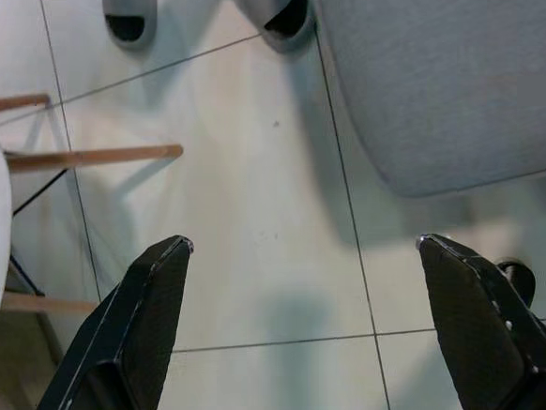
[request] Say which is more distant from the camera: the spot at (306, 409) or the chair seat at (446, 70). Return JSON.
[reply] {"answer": "spot at (306, 409)"}
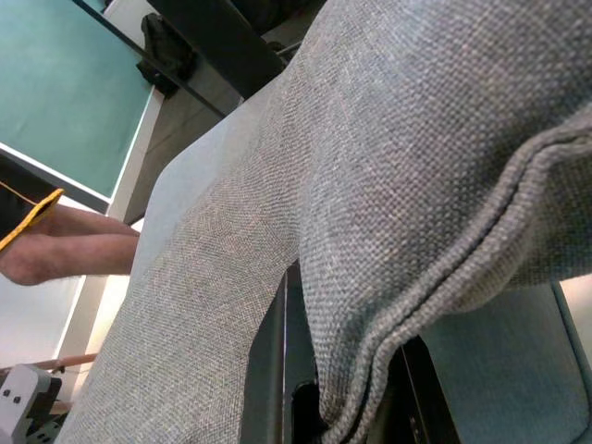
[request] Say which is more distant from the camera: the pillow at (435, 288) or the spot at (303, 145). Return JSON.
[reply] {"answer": "spot at (303, 145)"}
